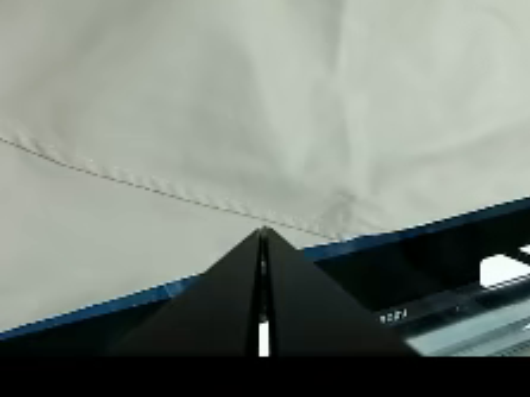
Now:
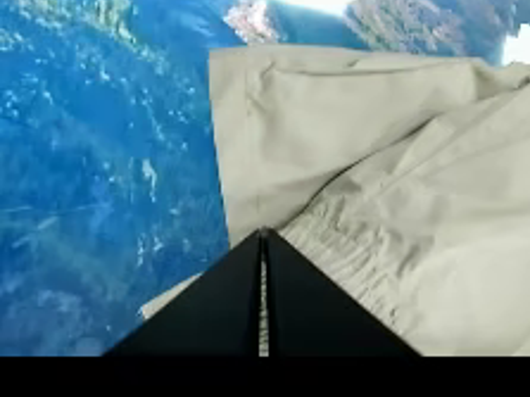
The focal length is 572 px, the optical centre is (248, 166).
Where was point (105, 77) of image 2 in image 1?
out of view
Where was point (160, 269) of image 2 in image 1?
out of view
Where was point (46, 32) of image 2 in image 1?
out of view
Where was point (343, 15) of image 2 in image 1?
out of view
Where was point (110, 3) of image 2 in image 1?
out of view
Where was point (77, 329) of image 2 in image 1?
out of view
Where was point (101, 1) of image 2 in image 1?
out of view
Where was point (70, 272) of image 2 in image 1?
out of view
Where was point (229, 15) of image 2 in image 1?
out of view
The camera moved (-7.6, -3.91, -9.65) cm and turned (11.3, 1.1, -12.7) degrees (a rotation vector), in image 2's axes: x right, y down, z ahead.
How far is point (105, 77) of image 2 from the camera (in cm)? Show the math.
Match in image 1: out of view, so can't triangulate
Estimated depth ≈ 29.3 cm
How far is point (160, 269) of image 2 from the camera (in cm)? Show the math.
Match in image 1: out of view, so can't triangulate
Estimated depth ≈ 31.1 cm
